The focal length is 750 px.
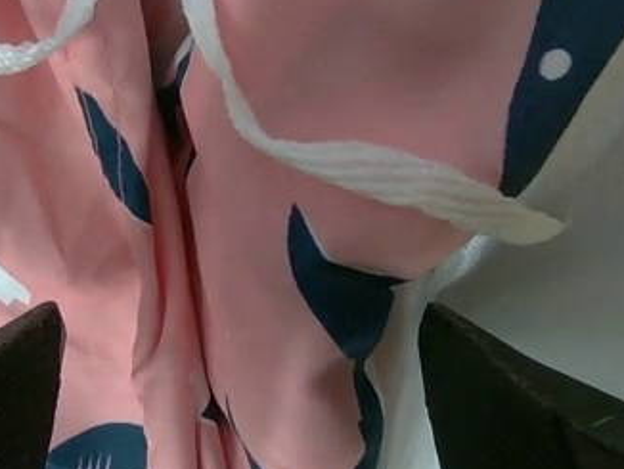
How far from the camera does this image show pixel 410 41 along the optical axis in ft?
0.356

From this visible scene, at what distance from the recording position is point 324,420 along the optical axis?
0.132m

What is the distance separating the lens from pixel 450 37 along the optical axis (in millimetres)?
106

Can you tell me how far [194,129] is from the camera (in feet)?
0.413

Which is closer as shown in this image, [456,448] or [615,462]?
[615,462]

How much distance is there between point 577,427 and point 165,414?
9.2 cm

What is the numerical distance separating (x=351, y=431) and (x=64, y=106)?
8.3 centimetres

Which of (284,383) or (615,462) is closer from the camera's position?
(615,462)

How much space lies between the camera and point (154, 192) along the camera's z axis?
0.138 meters

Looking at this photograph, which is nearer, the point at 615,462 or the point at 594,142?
the point at 615,462

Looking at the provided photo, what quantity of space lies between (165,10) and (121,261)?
0.164 feet

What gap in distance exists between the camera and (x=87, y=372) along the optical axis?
0.162m

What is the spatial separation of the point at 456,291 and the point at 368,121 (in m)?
0.048

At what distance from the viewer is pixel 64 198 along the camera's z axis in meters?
0.140

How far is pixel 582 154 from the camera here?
0.129 meters

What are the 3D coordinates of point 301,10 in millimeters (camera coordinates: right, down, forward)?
(-2, -35, 110)

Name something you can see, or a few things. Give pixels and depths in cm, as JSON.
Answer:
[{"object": "white drawstring", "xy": [201, 23], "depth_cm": 11.5}, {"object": "pink cloth", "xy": [255, 393], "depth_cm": 13.6}]

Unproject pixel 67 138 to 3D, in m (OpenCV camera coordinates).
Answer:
(-0.048, -0.019, 0.138)
